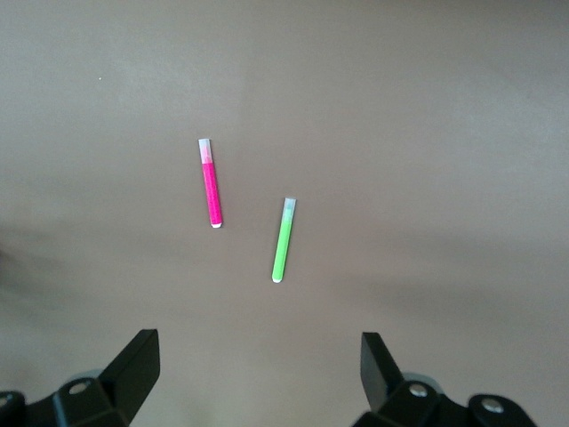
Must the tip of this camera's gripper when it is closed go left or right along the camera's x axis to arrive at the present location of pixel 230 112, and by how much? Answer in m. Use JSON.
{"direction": "left", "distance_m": 0.070}

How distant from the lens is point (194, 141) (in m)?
0.51

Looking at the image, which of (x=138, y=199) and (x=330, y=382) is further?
(x=330, y=382)

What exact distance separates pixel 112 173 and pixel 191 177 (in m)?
0.13

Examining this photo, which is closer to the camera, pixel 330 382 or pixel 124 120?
pixel 124 120

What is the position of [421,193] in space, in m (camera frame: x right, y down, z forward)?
(0.196, -0.031, 0.499)

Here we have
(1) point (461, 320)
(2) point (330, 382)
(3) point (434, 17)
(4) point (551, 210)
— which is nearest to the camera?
(3) point (434, 17)

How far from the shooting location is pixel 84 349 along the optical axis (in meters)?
0.59

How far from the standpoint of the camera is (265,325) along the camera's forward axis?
0.56 metres

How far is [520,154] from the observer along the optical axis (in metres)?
0.48

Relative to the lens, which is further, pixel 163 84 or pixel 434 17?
pixel 163 84

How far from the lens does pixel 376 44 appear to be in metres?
0.46

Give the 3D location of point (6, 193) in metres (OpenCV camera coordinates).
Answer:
(-0.450, -0.034, 0.547)

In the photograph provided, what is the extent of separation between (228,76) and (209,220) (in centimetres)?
21.3

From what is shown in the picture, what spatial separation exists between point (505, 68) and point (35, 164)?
0.70 m

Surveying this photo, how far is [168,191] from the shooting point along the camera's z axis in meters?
0.53

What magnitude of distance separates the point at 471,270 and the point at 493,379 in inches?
7.49

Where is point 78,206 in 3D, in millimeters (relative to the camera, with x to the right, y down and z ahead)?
(-331, -13, 543)

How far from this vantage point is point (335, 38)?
46.7 centimetres

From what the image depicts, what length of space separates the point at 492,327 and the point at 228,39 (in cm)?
58.5

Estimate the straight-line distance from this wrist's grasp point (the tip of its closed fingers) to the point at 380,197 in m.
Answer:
0.38

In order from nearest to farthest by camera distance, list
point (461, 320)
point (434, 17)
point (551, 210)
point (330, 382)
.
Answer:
1. point (434, 17)
2. point (551, 210)
3. point (461, 320)
4. point (330, 382)

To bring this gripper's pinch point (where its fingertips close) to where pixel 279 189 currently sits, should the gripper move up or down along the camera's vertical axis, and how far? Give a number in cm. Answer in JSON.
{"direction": "up", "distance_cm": 9.8}

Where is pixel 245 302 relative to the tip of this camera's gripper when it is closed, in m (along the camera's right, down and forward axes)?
(-0.055, 0.082, 0.390)

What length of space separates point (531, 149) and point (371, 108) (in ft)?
0.76

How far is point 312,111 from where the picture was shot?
1.599 feet

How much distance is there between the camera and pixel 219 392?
591 millimetres
